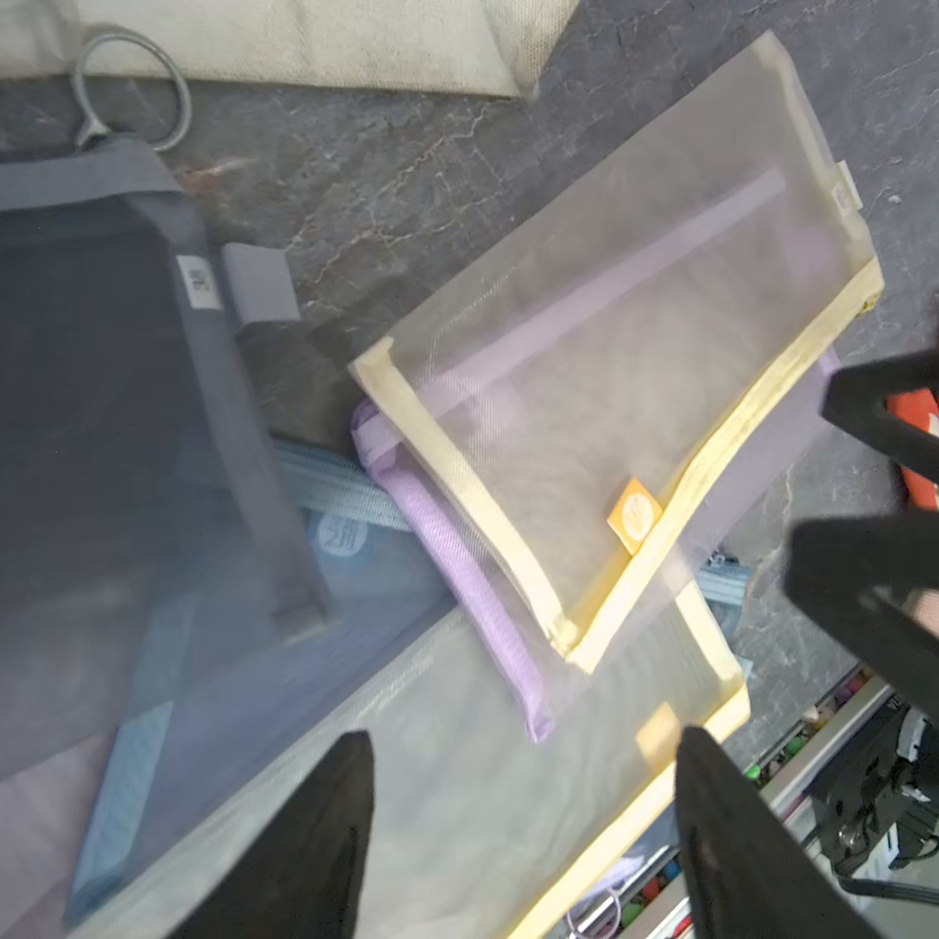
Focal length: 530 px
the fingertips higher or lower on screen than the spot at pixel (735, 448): Lower.
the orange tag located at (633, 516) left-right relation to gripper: Right.
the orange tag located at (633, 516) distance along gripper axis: 4.0 in.
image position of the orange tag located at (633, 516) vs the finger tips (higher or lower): Higher.
